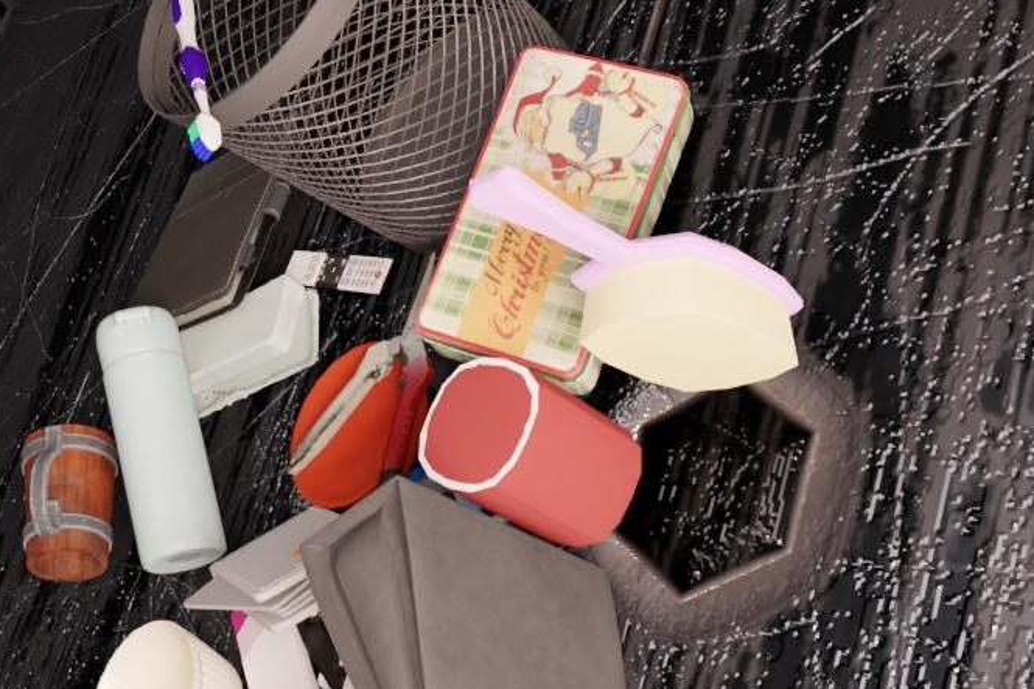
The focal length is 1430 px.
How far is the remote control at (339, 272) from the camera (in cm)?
110.0
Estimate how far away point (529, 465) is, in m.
0.792
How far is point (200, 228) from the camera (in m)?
1.192
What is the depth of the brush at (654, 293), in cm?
72.2
